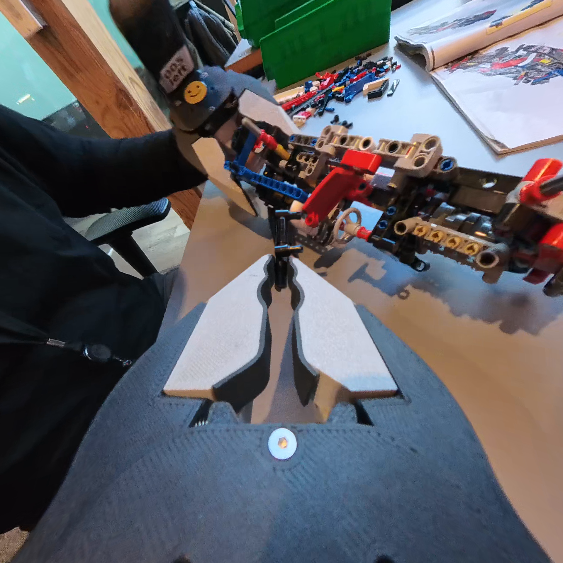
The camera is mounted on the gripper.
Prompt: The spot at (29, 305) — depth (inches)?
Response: 9.6 inches

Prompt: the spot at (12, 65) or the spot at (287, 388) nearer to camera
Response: The spot at (287, 388)

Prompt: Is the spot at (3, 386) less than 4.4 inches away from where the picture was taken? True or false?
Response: False

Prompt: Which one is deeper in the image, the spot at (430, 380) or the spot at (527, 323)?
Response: The spot at (527, 323)

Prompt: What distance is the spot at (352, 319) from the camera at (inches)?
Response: 3.5 inches

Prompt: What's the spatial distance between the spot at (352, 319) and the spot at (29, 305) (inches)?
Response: 12.9 inches

